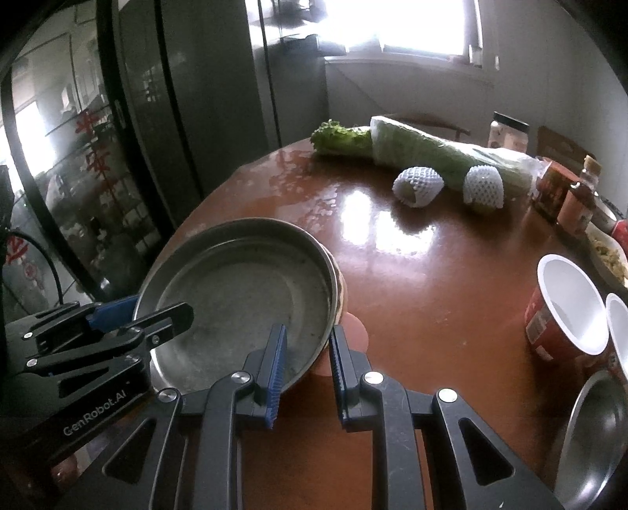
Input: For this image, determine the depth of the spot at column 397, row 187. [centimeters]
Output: 28.7 centimeters
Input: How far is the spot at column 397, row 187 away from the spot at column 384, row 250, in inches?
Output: 4.1 inches
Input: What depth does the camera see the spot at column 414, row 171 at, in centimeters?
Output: 26.9 centimeters
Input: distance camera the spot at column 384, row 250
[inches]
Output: 9.5 inches
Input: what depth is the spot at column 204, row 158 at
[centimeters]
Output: 96.0 centimeters
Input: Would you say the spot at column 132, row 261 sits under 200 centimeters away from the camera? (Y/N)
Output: Y
